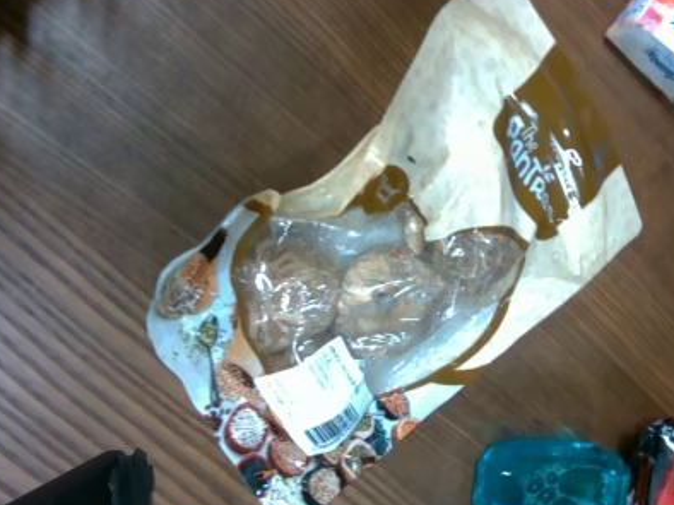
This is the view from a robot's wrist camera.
Which way do you shift the gripper sideways to widen the gap between it and the white barcode sticker?
Answer:
right
With fingertips that can travel 8 cm in a straight line, would the gripper fail to reach the snack bag at [368, 281]? Return a boolean.
Answer:
true
Say whether the white barcode sticker appears up or down from the snack bag at [368, 281] in the image.
Answer:
down
